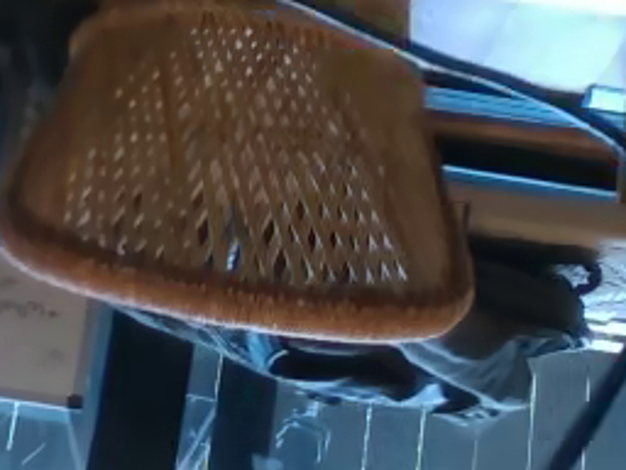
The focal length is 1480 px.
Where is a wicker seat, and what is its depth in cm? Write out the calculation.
Position in the image: (235, 175)
Edges: (38, 117), (453, 208)
Span in pixels = √((453 − 38)² + (208 − 117)²) = 425 px
Actual span ≈ 43.5 cm
Depth = focal length × actual span ÷ span in pixels = 1480 × 43.5 ÷ 425 = 151.5 cm
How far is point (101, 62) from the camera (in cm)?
151.7
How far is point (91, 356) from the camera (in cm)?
234.4
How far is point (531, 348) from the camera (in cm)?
198.9
